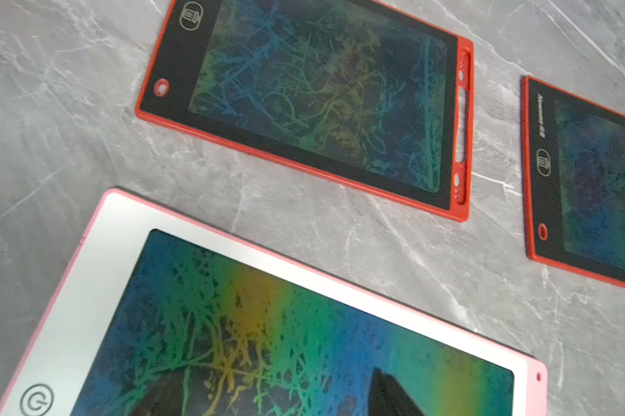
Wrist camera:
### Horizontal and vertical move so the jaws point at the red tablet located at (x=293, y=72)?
0.003 meters to the right and 0.047 meters up in the end effector's frame.

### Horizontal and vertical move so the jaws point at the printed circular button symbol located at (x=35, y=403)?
0.112 meters to the left and 0.062 meters down in the end effector's frame.

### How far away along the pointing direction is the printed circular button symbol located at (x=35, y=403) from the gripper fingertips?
I'd say 0.038 meters.

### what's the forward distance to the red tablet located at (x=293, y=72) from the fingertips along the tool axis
I'd say 0.182 meters.

